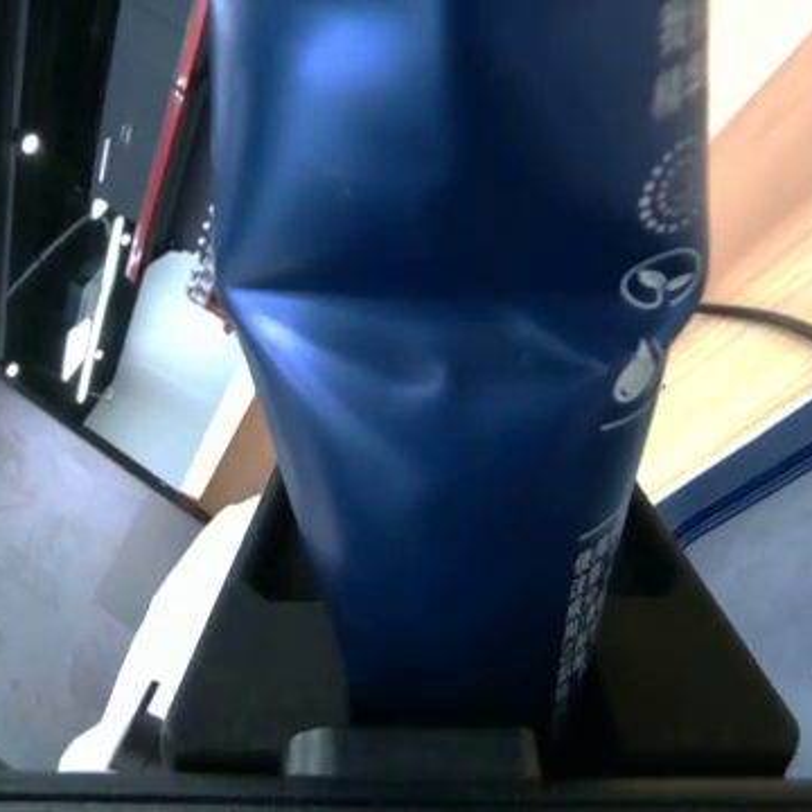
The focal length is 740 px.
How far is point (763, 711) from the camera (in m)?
0.07
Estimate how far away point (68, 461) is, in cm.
61.0
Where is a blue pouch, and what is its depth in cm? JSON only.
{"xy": [452, 339], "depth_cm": 5.1}
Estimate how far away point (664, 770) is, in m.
0.06
